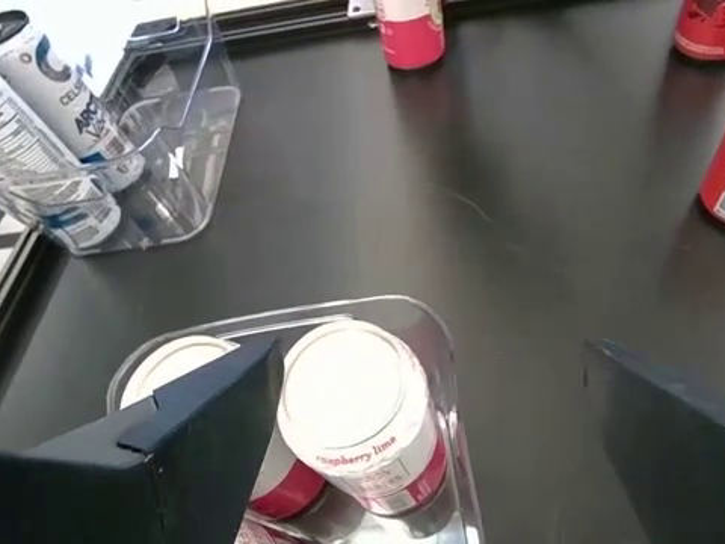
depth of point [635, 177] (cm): 39.9
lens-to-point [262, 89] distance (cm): 59.6
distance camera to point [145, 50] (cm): 65.2
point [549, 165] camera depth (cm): 42.6
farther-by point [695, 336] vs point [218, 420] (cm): 23.2
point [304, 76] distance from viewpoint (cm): 59.4
